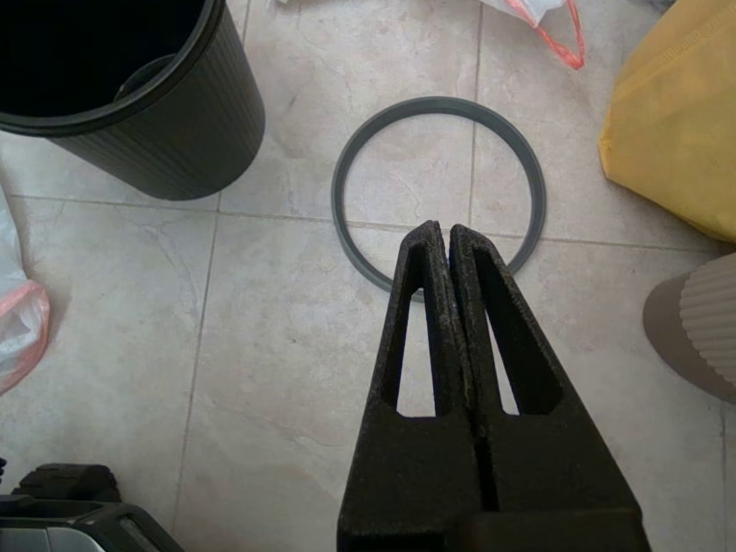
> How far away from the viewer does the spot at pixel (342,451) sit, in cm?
approx. 63.7 cm
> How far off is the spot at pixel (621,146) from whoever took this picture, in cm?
approx. 62.0 cm
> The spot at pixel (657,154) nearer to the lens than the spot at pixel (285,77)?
yes
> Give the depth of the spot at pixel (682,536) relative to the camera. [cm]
approx. 60.1 cm
